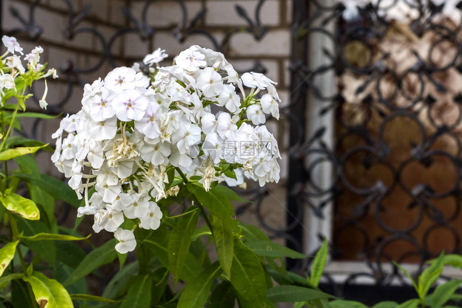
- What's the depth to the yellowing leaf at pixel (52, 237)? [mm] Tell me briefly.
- Roughly 604 mm from the viewpoint.
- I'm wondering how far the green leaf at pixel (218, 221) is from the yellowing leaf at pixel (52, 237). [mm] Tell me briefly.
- Somewhere around 133 mm.
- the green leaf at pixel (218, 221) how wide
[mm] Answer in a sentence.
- It measures about 18 mm.
